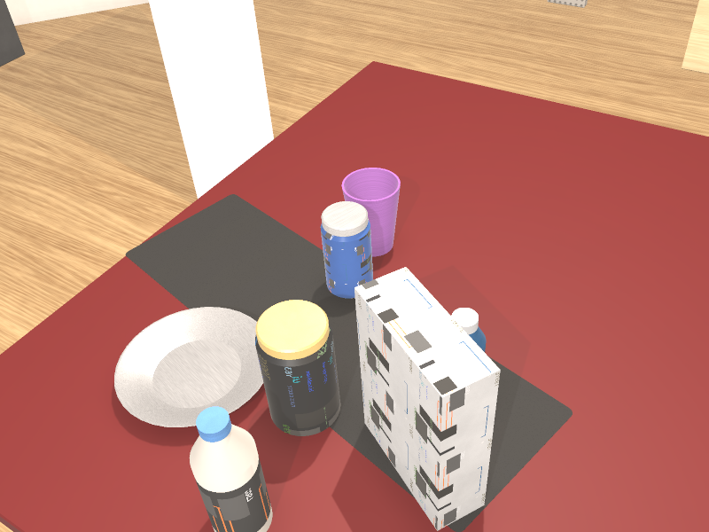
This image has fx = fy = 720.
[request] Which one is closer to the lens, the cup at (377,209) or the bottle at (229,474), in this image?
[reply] bottle
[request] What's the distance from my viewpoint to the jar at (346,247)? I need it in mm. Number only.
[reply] 933
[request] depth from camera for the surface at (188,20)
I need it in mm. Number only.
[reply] 1902
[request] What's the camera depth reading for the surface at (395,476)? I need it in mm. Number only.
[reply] 786
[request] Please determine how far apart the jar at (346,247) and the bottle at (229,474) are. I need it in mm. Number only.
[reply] 364
